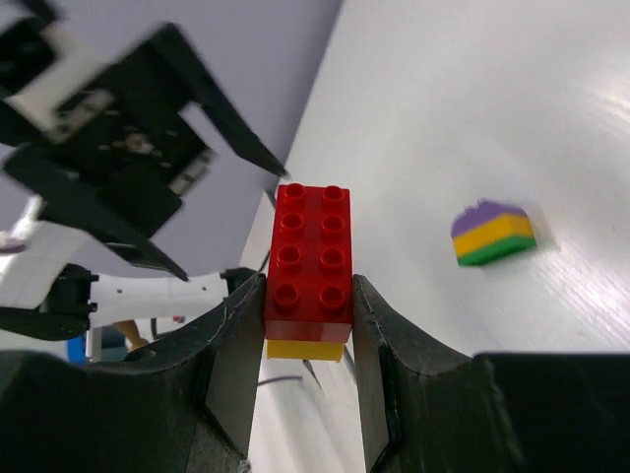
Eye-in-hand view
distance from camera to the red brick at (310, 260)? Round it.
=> 14 cm.
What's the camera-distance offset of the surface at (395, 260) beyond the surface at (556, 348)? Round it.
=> 18 cm.
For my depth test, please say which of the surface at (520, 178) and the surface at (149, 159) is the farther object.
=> The surface at (520, 178).
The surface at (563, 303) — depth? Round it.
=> 32 cm.
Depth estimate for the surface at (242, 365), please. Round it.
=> 10 cm.
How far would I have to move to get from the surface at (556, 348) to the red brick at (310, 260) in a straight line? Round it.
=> 28 cm.
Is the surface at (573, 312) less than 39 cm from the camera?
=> Yep.
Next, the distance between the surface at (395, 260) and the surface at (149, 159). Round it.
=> 33 cm.
